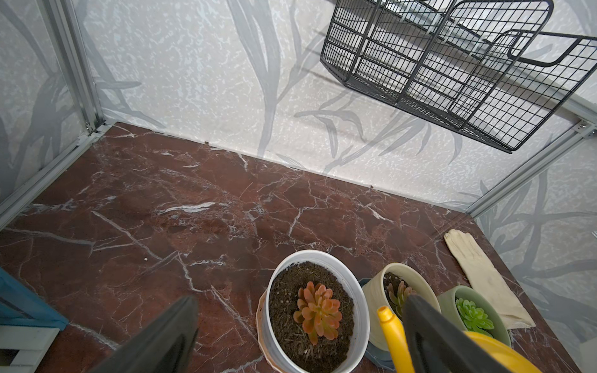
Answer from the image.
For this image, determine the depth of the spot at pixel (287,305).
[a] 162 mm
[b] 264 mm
[b] 264 mm
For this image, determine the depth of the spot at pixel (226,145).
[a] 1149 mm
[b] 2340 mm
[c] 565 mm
[c] 565 mm
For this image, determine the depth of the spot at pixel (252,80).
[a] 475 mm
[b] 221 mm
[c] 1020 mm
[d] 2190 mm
[a] 475 mm
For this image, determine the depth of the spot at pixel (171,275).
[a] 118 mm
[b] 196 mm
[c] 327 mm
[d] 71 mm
[c] 327 mm
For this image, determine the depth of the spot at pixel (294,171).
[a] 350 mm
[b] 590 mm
[b] 590 mm
